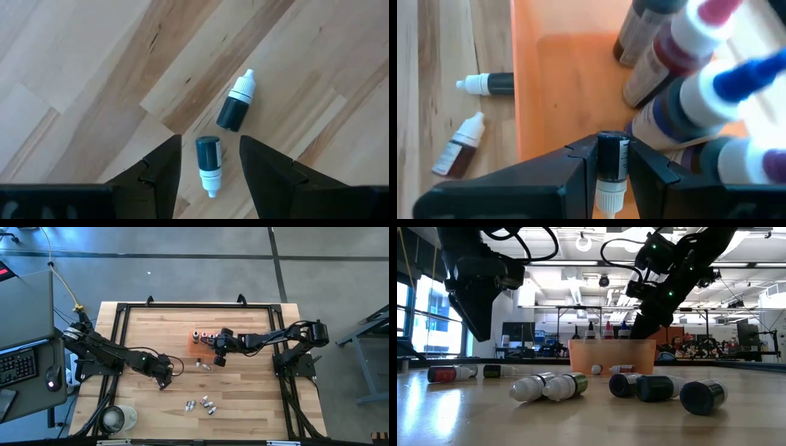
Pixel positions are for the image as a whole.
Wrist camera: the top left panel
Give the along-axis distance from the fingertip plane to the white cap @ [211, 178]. 3.1 centimeters
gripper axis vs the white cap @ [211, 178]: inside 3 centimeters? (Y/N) N
